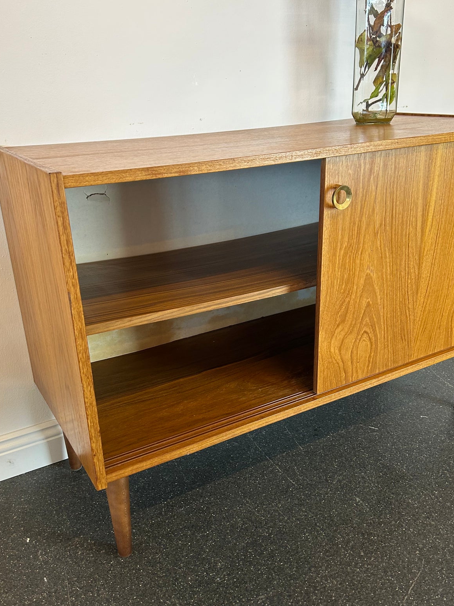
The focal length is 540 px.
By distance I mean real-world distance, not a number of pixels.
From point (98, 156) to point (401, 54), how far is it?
100 centimetres

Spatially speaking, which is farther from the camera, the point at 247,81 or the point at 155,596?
the point at 247,81

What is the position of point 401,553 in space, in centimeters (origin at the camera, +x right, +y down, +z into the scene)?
(31, 44, 93)

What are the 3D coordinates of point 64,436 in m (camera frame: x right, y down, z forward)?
(-0.34, 0.28, 1.10)

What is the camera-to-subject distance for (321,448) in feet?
4.01

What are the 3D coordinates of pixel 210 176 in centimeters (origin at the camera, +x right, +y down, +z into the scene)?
(-4, -29, 124)

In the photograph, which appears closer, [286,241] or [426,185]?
[426,185]

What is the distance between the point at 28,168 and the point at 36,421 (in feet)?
2.13

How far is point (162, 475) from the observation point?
3.78ft

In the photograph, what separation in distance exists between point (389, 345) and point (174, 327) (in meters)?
0.51

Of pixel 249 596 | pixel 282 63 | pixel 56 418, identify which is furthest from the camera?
pixel 282 63

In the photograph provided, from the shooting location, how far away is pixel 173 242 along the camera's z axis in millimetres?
1239

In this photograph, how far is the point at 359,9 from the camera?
1163 mm

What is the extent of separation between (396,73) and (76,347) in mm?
904

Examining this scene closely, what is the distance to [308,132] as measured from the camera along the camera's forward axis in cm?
108

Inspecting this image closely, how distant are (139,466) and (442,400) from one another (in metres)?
0.89

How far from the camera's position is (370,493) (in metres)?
1.08

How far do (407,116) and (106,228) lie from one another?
0.79 metres

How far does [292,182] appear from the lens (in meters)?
1.37

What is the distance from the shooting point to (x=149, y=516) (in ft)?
3.40

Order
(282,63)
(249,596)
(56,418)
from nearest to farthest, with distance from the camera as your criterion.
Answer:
1. (249,596)
2. (56,418)
3. (282,63)

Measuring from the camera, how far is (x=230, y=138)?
41.9 inches
